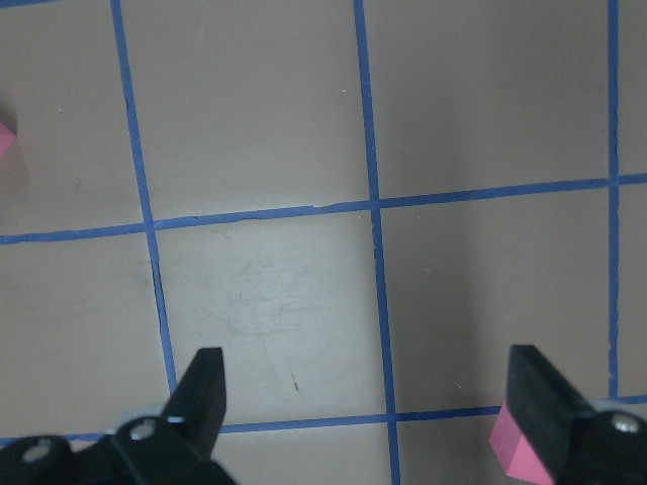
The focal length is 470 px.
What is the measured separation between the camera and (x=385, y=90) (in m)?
0.469

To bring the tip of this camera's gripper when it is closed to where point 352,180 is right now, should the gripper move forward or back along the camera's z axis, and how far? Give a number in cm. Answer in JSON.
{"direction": "forward", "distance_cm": 32.5}

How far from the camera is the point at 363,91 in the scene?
470mm

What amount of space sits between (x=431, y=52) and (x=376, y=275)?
0.754ft

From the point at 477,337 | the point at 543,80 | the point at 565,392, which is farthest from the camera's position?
the point at 477,337

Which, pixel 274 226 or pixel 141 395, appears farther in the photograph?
pixel 141 395

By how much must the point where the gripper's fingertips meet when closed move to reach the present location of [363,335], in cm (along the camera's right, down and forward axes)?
(2.3, 6.4, 35.1)

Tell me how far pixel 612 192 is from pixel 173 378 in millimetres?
504

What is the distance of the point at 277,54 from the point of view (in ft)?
1.533

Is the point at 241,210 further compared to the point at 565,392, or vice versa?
the point at 241,210

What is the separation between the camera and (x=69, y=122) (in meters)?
0.486

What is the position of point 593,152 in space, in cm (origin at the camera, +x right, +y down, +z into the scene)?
(26.1, -8.8, 47.0)

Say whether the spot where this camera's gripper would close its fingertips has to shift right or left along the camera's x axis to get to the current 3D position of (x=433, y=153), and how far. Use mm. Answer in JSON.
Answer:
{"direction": "right", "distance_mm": 91}

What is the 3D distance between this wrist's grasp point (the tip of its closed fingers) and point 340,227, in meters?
0.337

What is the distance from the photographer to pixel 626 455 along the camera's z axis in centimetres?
8.8

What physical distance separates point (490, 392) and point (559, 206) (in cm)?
21.1

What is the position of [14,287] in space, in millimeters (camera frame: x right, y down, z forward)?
(-348, 51, 516)

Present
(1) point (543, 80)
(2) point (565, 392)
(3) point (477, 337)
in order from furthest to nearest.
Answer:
1. (3) point (477, 337)
2. (1) point (543, 80)
3. (2) point (565, 392)

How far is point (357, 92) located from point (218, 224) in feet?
0.644

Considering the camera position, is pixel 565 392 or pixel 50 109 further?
pixel 50 109

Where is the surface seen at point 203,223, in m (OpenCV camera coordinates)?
(-0.135, -0.018, 0.497)

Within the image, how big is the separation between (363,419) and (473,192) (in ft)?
0.902

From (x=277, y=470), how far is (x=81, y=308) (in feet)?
0.933

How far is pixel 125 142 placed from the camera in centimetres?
48.7

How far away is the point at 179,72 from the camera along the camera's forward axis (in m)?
0.474

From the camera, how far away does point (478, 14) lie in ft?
1.491

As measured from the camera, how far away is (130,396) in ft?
1.744
